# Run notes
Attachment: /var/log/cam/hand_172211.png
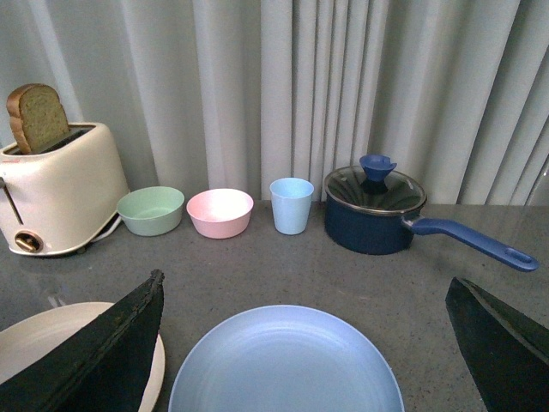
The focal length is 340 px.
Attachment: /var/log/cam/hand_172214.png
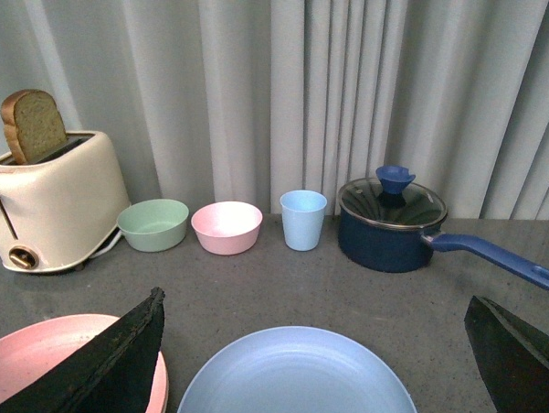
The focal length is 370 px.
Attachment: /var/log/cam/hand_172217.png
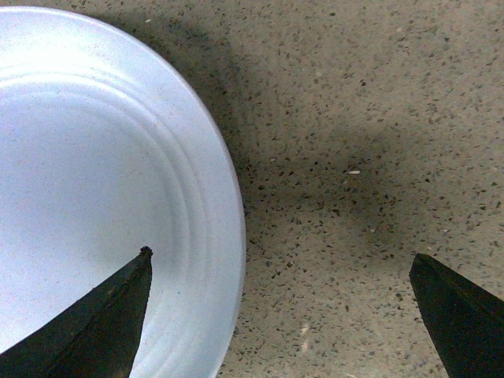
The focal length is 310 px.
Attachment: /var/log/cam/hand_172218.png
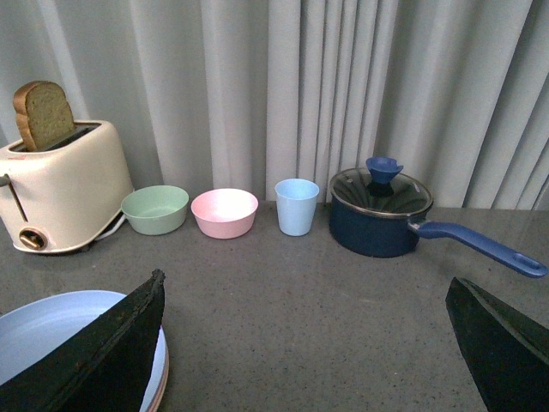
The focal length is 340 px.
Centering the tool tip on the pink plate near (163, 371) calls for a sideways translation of 116 mm to the left.
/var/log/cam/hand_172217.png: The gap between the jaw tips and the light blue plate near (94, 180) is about 105 mm.
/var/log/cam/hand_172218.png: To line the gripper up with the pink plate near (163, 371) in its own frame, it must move 228 mm down.
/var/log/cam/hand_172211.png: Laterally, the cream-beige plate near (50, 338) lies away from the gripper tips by 273 mm to the left.
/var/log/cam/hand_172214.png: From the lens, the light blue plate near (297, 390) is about 379 mm away.
